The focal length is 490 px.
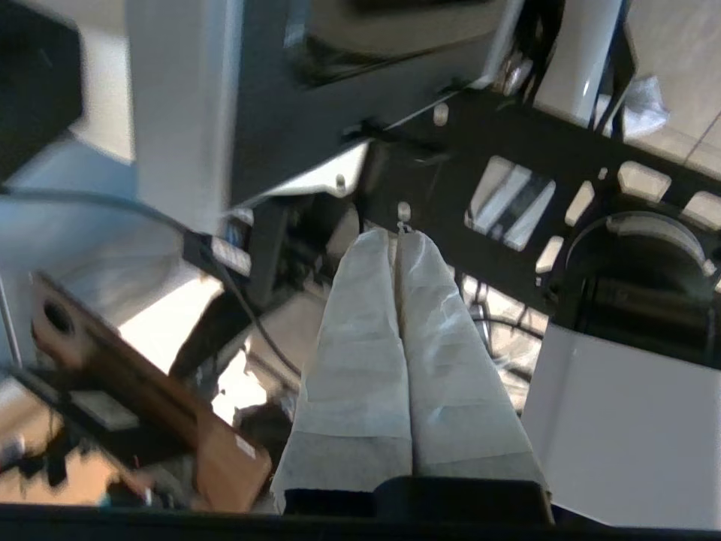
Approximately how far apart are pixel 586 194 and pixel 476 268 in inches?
4.12

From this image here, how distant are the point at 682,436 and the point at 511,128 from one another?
239 mm

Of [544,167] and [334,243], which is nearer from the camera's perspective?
[544,167]

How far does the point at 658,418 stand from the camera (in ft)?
0.689

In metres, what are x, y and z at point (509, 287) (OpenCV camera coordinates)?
(0.126, 0.014, 0.415)

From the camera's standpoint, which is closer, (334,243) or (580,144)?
(580,144)

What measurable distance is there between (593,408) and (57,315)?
3.424 ft

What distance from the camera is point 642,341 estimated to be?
0.772ft

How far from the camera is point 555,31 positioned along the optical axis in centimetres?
75.3

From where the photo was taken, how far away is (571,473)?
0.200 metres

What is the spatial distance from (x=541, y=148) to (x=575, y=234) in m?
0.068

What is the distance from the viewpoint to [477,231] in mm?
409

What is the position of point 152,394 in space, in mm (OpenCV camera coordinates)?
(-405, 242, 922)

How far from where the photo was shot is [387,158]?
1.375 feet

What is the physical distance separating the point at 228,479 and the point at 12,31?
89.9cm

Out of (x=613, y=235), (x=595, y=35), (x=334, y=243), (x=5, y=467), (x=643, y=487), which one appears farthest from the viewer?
(x=5, y=467)

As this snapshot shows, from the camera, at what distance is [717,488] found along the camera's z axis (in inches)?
7.47

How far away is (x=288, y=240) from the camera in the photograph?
0.477 metres

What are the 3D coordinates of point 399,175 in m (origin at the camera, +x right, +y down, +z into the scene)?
(0.034, -0.082, 0.422)

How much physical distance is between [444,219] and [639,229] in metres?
0.149

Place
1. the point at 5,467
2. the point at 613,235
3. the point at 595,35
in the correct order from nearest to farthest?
the point at 613,235, the point at 595,35, the point at 5,467

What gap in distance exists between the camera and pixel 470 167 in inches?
15.37

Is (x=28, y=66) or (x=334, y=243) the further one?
(x=334, y=243)
